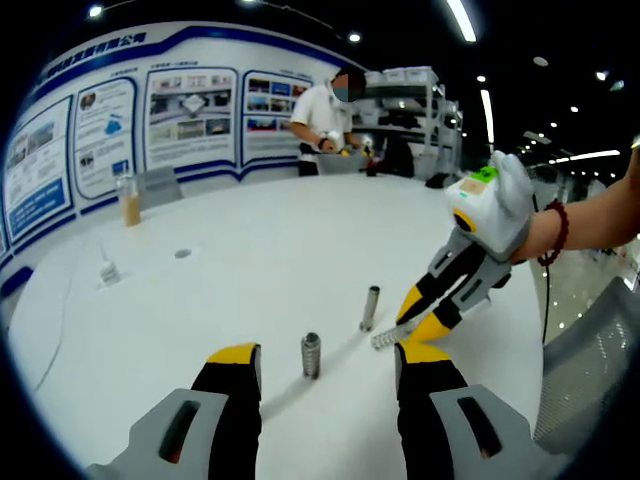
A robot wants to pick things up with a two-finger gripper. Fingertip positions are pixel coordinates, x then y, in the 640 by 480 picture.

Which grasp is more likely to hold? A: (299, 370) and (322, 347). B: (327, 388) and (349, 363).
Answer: A

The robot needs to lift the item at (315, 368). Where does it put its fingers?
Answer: [[293, 378], [326, 340]]

